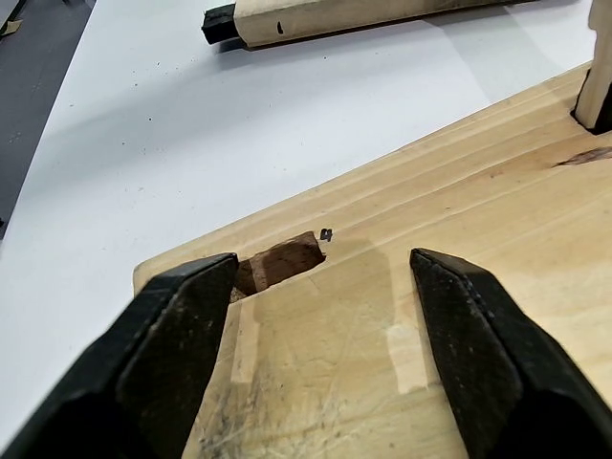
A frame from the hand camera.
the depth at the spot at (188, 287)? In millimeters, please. About 71 mm.
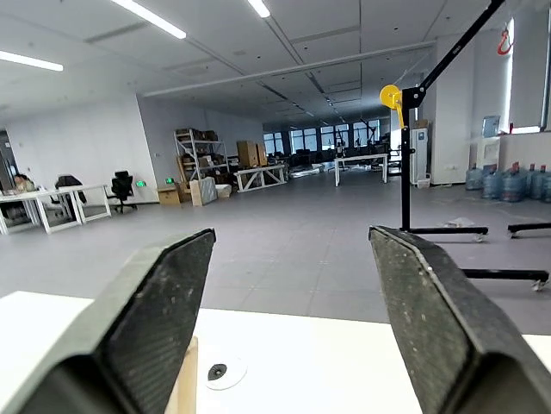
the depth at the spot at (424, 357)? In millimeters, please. About 65 mm.
